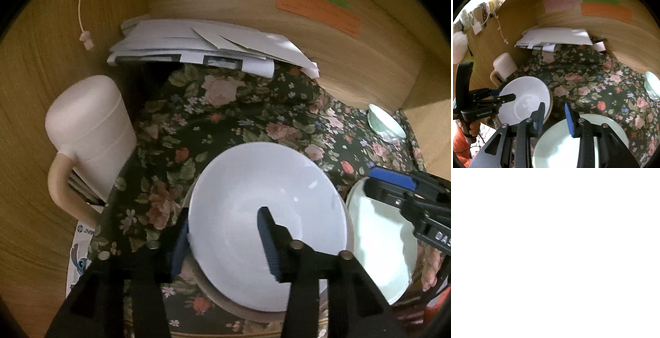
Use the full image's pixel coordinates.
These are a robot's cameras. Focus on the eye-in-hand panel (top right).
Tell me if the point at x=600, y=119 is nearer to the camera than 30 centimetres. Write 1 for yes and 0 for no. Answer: 1
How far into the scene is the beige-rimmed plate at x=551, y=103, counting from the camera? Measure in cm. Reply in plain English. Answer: Seen from the camera, the beige-rimmed plate at x=551, y=103 lies at a depth of 15.7 centimetres.
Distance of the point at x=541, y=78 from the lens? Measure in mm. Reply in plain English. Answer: From where the picture was taken, the point at x=541, y=78 is about 300 millimetres away.
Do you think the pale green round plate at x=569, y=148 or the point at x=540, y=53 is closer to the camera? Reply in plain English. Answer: Of the point at x=540, y=53 and the pale green round plate at x=569, y=148, the one nearer the lens is the pale green round plate at x=569, y=148.
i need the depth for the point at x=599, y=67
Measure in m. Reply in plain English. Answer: The depth of the point at x=599, y=67 is 0.266 metres.
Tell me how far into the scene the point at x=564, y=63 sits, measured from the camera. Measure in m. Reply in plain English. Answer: From where the picture was taken, the point at x=564, y=63 is about 0.298 metres away.
